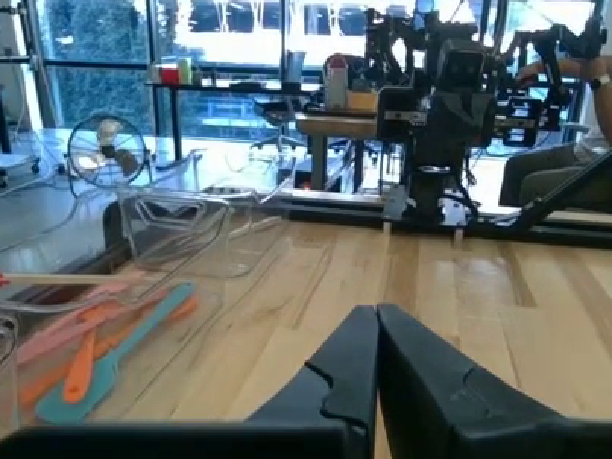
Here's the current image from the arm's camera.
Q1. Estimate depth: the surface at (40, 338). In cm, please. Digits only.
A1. 43

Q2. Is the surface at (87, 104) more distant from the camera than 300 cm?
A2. Yep.

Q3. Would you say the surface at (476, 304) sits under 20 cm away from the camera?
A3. Nope.

